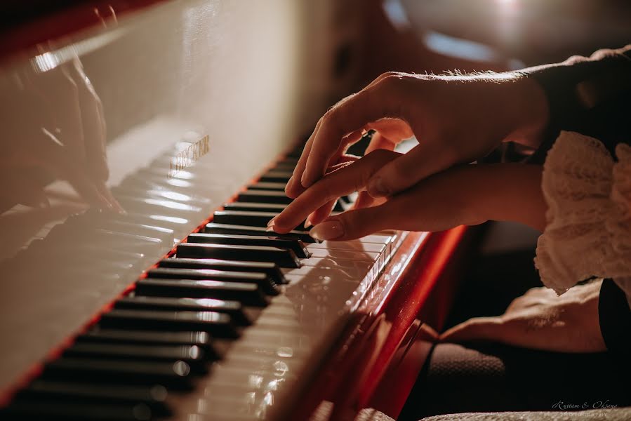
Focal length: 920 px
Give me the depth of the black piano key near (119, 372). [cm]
52.8

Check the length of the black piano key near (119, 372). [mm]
85

